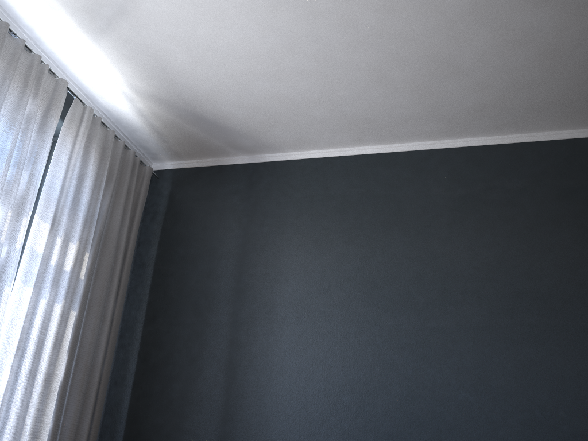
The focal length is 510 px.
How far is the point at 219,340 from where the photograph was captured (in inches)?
134

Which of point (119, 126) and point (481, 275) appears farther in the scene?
point (119, 126)

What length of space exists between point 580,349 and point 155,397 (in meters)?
2.61

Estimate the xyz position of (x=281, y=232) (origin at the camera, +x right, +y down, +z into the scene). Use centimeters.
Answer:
(-9, 3, 362)

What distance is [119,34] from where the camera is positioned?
9.30 ft

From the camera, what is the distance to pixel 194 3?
2596 mm

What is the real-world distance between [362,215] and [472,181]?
0.76 m

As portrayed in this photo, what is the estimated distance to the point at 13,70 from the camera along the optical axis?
2507 mm

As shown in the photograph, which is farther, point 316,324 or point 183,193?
point 183,193

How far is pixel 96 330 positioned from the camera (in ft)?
9.99

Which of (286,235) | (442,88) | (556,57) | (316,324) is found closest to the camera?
(556,57)

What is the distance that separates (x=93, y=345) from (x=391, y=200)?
2.12 m

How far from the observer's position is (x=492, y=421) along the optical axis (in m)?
2.83

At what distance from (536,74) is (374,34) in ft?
3.27

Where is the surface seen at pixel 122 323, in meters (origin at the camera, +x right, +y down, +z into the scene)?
(-1.23, 0.68, 3.65)

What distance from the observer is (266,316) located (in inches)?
134

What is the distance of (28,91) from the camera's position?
2599 millimetres

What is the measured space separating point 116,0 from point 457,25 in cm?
176

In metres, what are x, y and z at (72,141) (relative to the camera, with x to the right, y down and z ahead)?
(-1.30, -0.51, 2.98)

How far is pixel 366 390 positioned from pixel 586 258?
153 centimetres

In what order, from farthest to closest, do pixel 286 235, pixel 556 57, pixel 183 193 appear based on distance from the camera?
pixel 183 193
pixel 286 235
pixel 556 57

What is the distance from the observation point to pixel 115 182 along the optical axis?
3.30 m

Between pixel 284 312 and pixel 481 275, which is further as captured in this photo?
pixel 284 312
